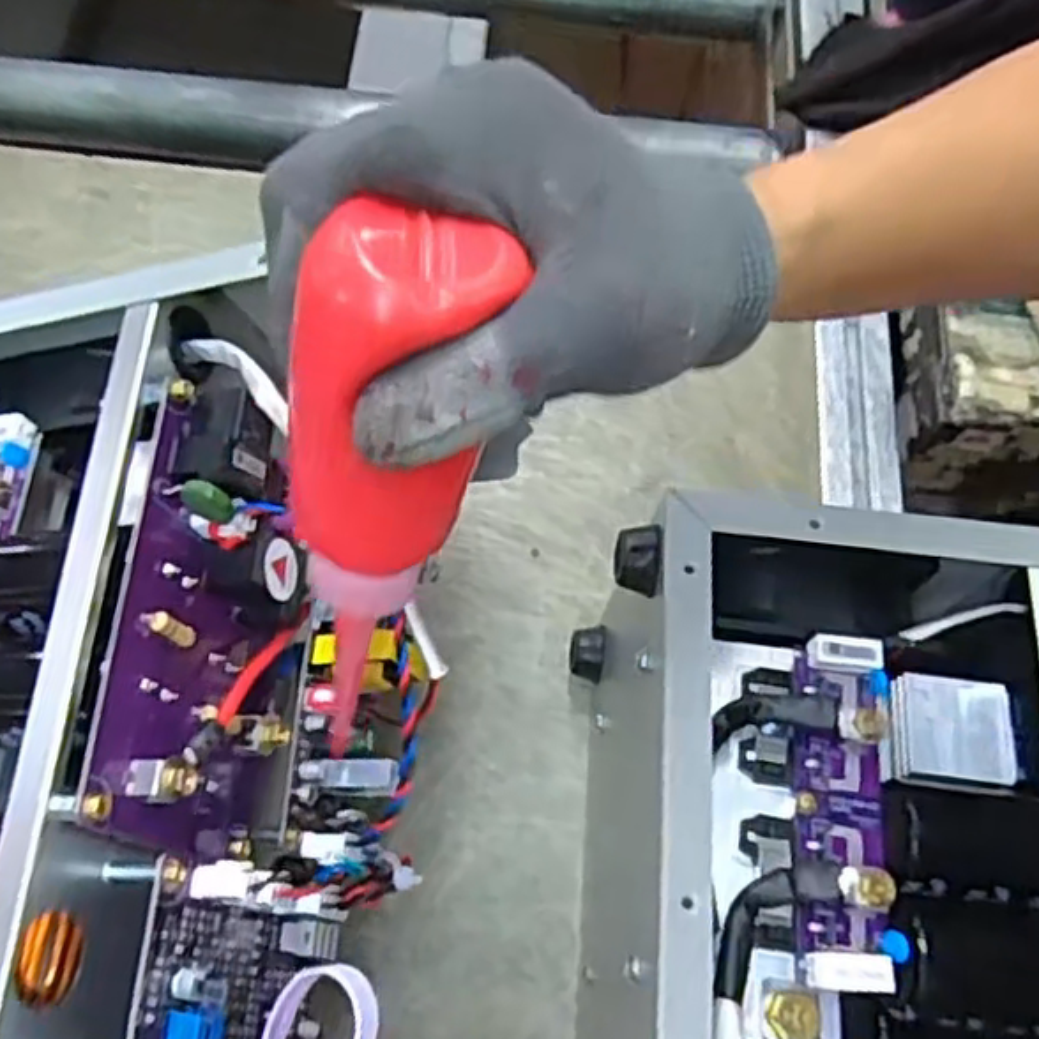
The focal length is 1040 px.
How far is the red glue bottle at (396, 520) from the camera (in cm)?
25.2
